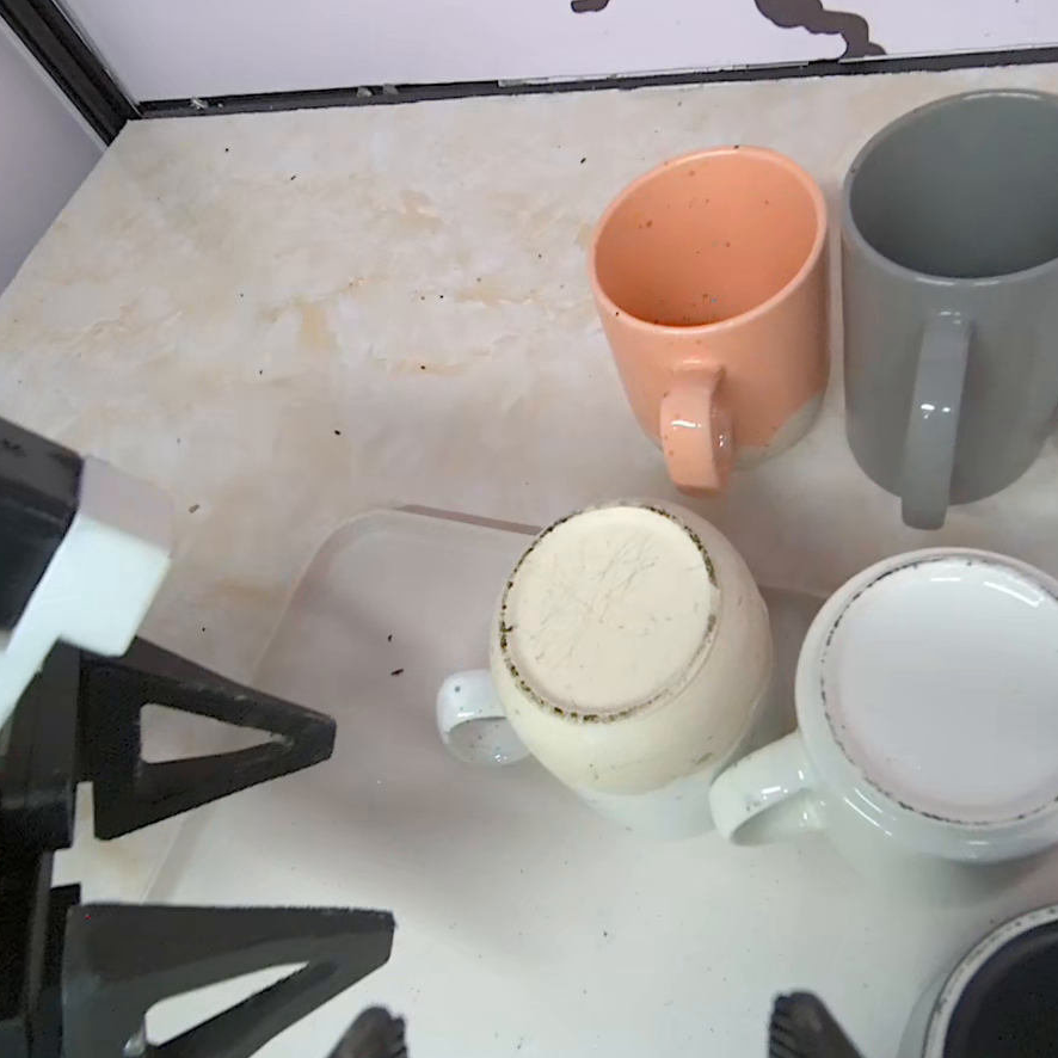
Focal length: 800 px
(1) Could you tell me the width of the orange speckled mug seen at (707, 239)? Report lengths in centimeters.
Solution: About 8.1 centimeters
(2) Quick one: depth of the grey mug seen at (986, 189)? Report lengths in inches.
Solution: About 10.9 inches
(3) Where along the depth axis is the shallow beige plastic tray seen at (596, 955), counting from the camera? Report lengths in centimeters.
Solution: About 28.4 centimeters
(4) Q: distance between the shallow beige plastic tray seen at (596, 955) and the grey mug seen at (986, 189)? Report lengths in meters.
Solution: About 0.285 meters
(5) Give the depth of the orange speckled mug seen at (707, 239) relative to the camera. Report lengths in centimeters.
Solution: About 33.9 centimeters
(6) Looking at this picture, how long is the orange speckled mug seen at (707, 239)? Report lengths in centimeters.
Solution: About 13.4 centimeters
